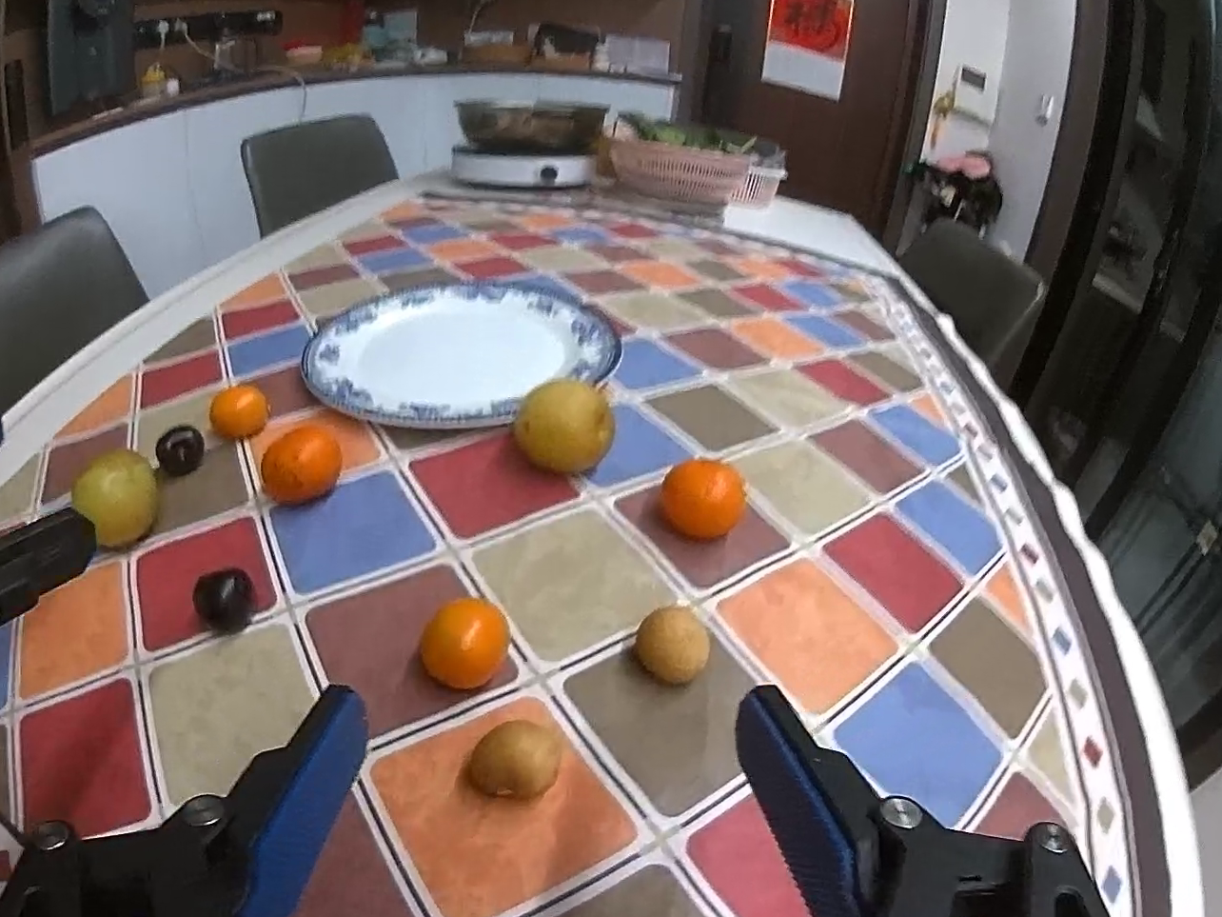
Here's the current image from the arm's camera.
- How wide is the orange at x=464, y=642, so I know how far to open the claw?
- Approx. 1.2 in.
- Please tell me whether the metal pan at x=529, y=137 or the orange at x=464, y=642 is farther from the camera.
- The metal pan.
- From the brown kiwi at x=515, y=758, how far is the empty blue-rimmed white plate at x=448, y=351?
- Approx. 11.8 in.
